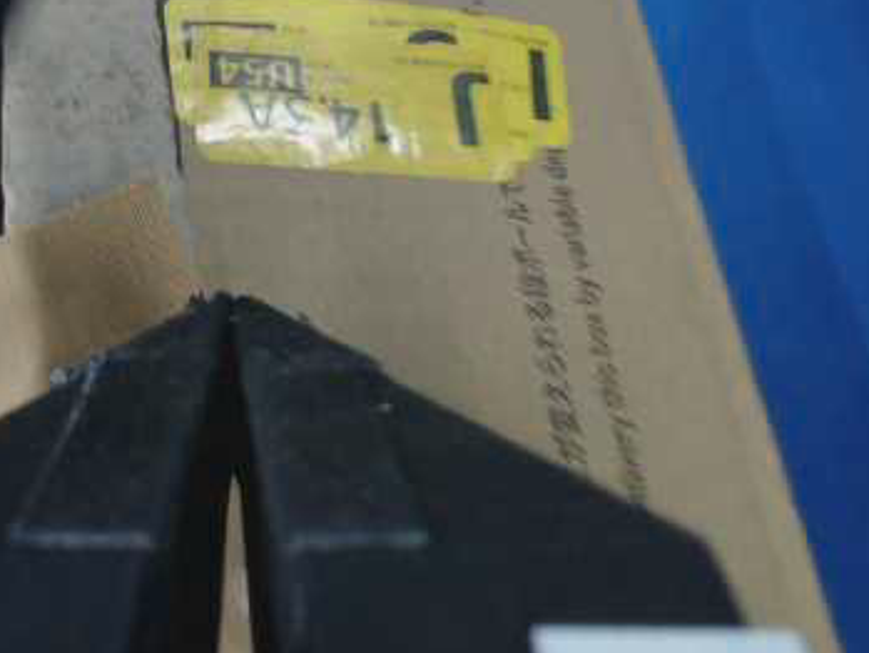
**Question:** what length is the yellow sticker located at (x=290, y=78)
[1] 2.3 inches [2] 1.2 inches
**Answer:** 1

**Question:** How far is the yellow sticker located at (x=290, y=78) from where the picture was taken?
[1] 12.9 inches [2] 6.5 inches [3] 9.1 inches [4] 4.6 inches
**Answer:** 3

